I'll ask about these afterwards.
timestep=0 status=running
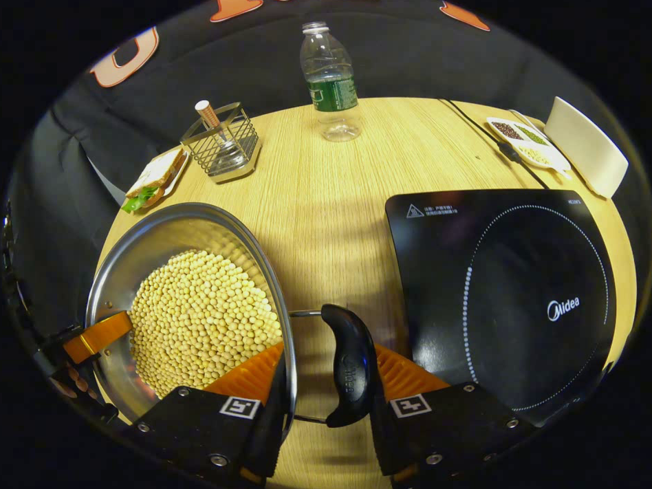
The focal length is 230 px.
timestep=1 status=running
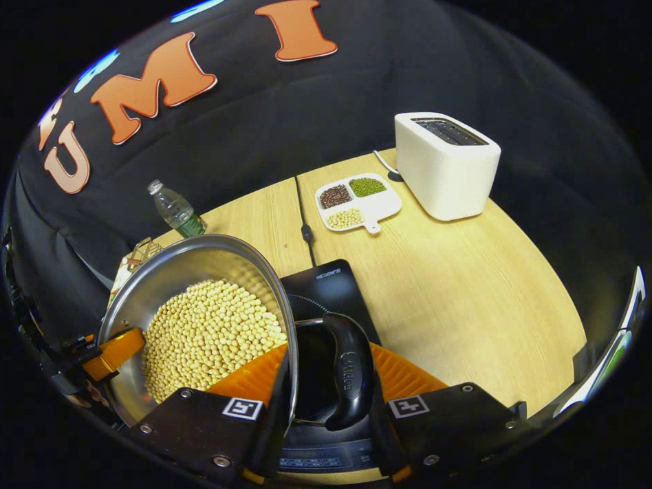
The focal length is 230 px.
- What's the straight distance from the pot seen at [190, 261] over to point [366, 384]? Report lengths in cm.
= 20.1
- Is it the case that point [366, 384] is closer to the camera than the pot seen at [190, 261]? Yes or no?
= Yes.
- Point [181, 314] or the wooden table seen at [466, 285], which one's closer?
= point [181, 314]
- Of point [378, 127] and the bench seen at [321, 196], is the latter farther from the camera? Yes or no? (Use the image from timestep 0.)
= No.
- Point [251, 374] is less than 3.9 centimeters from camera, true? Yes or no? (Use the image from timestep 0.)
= No.
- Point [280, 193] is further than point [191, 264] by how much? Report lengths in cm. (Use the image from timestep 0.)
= 6.2
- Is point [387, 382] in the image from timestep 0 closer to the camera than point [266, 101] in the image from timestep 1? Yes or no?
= Yes.
